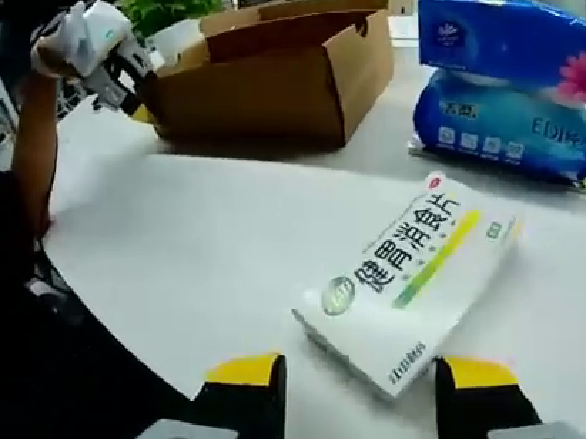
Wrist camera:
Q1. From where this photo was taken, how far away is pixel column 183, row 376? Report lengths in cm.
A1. Depth: 15.3 centimetres.

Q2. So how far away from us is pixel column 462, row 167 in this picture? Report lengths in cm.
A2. Close to 19.5 centimetres.

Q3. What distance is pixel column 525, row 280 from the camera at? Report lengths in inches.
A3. About 5.0 inches.

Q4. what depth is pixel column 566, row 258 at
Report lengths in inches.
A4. It's roughly 4.8 inches from the lens.

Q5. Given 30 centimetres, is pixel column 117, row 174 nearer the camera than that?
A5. Nope

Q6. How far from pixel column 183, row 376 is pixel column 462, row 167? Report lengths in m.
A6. Just about 0.237 metres.

